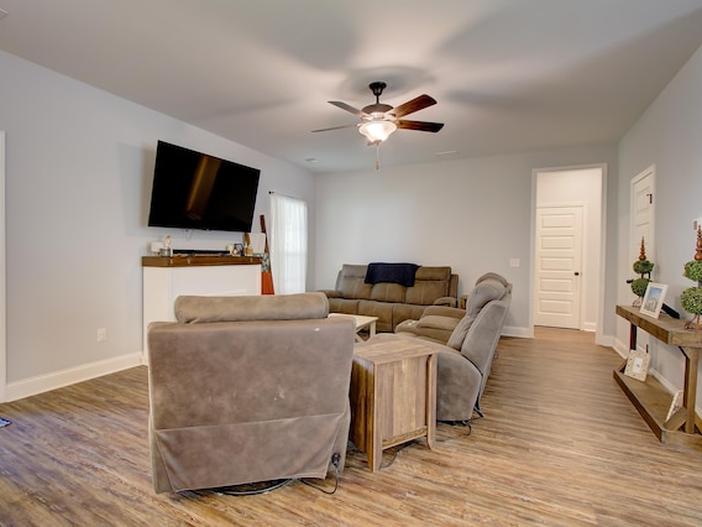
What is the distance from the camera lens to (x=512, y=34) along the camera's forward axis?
102 inches

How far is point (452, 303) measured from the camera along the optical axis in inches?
204

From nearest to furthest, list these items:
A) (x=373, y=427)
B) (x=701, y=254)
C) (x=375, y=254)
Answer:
(x=373, y=427), (x=701, y=254), (x=375, y=254)

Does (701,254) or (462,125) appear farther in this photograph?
(462,125)

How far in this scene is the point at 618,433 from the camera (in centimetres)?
264

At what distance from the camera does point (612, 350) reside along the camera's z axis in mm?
4995

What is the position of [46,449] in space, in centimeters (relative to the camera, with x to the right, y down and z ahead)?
(-179, 109, 219)

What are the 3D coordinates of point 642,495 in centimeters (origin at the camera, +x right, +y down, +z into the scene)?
(141, 113, 195)

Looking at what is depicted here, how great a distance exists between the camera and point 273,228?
595 centimetres

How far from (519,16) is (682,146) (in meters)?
1.80

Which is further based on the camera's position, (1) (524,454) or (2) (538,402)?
(2) (538,402)

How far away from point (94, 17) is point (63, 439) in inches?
104

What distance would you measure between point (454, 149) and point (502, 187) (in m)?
1.01

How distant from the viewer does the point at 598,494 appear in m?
1.95

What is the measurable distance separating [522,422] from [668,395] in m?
1.34

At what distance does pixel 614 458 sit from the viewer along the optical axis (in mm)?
2311

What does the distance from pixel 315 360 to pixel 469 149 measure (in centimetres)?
454

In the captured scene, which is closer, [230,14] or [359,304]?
[230,14]

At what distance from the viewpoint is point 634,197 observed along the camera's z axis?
4.53m

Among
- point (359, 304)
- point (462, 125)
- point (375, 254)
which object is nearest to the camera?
point (462, 125)

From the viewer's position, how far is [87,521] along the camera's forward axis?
1628 millimetres

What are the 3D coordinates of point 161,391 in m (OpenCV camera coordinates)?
(-0.81, 0.55, 1.62)

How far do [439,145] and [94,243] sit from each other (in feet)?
13.7
